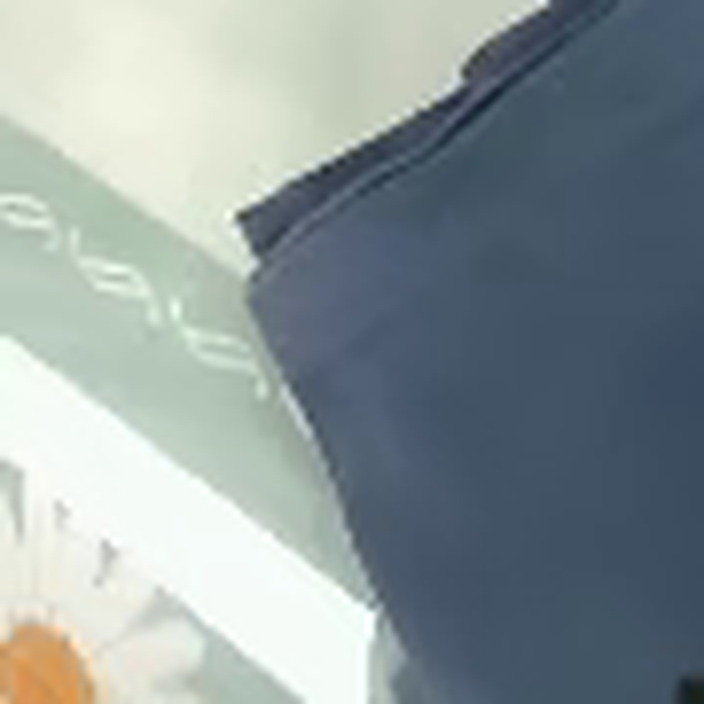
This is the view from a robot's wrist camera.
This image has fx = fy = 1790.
| point [355, 152] z-depth | 379 mm |
| point [332, 43] z-depth | 375 mm |
| point [637, 277] z-depth | 343 mm |
